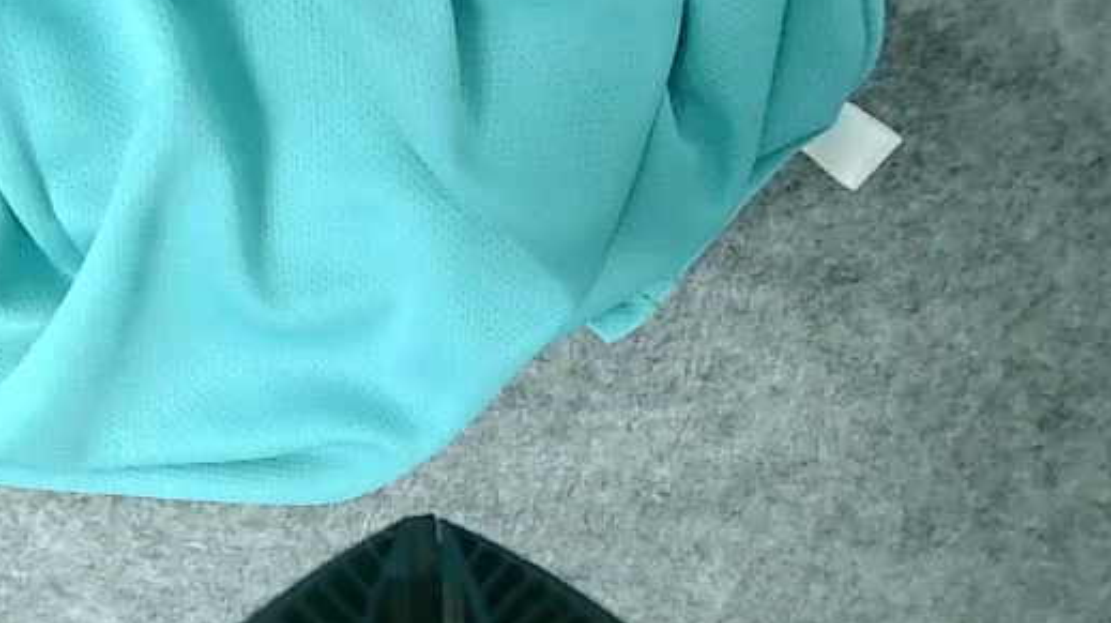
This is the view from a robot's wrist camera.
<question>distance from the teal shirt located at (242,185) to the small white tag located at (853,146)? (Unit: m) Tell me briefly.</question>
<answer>That's roughly 0.108 m.</answer>
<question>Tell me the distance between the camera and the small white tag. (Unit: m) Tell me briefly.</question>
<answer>0.174 m from the camera.</answer>
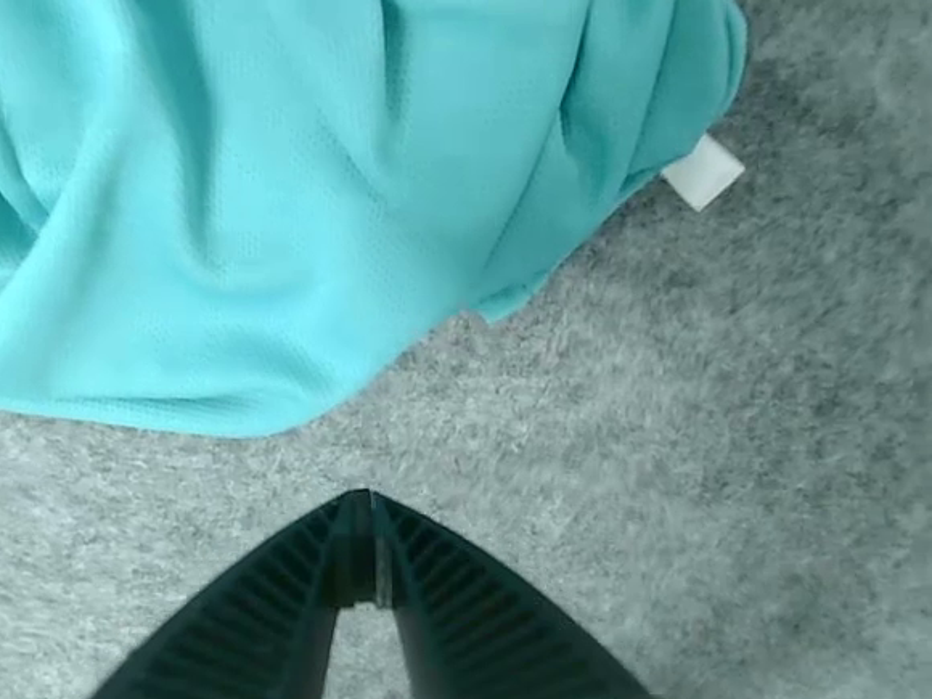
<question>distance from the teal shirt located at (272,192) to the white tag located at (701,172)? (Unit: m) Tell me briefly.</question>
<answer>That's roughly 0.093 m.</answer>
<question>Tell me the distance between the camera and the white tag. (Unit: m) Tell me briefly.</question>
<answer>0.159 m from the camera.</answer>
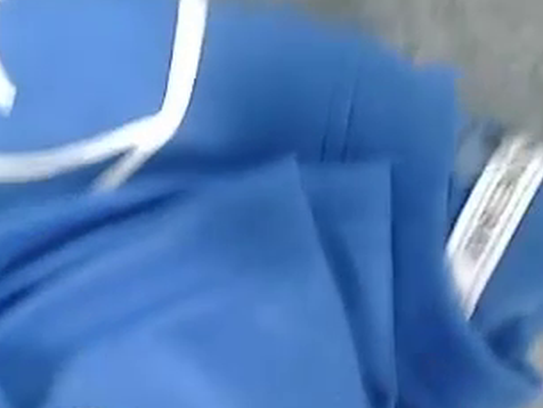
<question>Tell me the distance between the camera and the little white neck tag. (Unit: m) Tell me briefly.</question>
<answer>0.173 m from the camera.</answer>
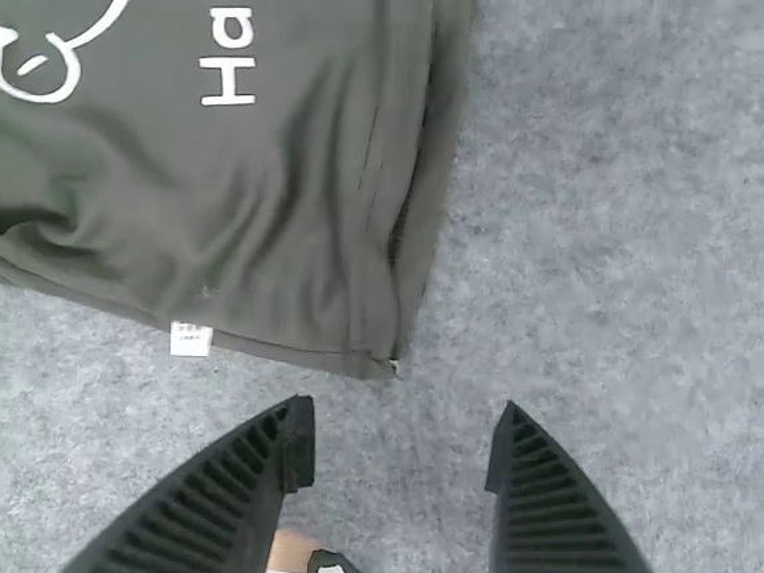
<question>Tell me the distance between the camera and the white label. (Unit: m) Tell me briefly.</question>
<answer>0.244 m from the camera.</answer>
